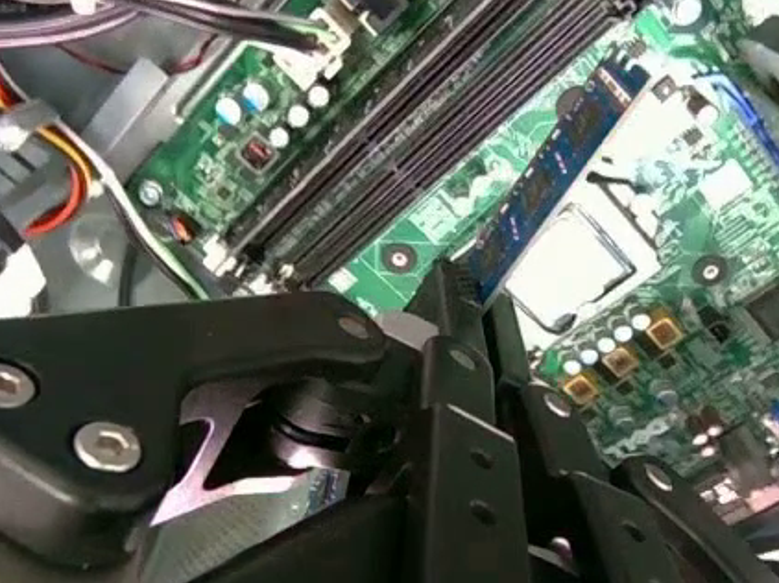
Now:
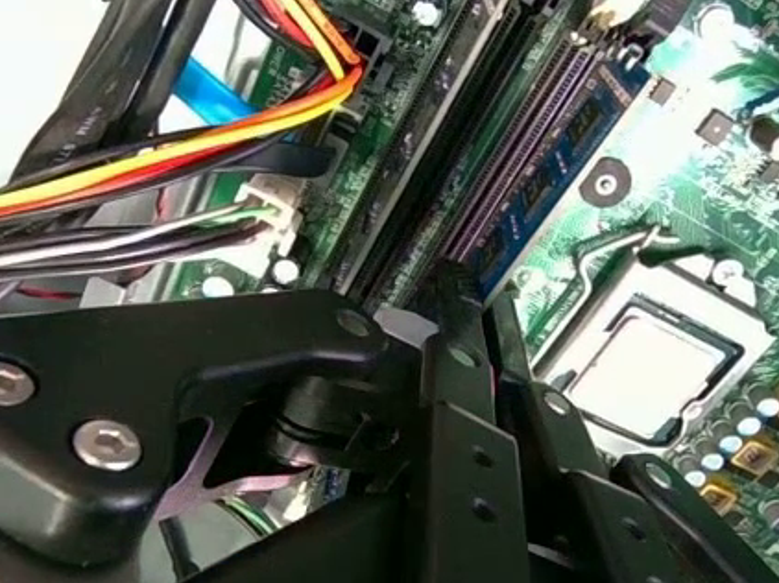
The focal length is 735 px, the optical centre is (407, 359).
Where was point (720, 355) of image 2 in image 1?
[619, 269]
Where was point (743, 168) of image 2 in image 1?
[675, 128]
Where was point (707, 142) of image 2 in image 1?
[656, 99]
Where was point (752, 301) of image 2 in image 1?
[652, 234]
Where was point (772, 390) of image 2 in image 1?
[647, 311]
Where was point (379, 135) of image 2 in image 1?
[422, 13]
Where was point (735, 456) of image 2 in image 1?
[606, 356]
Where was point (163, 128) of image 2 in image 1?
out of view
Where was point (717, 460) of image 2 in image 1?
[592, 355]
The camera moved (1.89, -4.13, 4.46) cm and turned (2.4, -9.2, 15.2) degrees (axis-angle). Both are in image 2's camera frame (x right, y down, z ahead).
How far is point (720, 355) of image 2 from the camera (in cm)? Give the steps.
Match in image 1: (619, 269)
Lens distortion: small
With the camera's turn undone = (619, 269) rotated by (-2.4, 9.2, -15.2) degrees = (722, 224)
Shift in y = 224 − 355 = -131 px
Pixels from centre = 224 − 359 = -135 px
Depth = (focal length × move down − pixels from centre × move ahead) ÷ shift = (735 × (-4.13) − (-135) × 4.46) ÷ (-131) = (-3035.55 − (-602.1)) ÷ (-131) = -2433.45 ÷ (-131) = 18.6 cm
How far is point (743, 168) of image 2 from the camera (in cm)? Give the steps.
Match in image 1: (675, 128)
Lens distortion: small
With the camera's turn undone = (675, 128) rotated by (-2.4, 9.2, -15.2) degrees = (739, 66)
Shift in y = 66 − 168 = -102 px
Pixels from centre = 66 − 359 = -293 px
Depth = (focal length × move down − pixels from centre × move ahead) ÷ shift = (735 × (-4.13) − (-293) × 4.46) ÷ (-102) = (-3035.55 − (-1306.78)) ÷ (-102) = -1728.77 ÷ (-102) = 16.9 cm
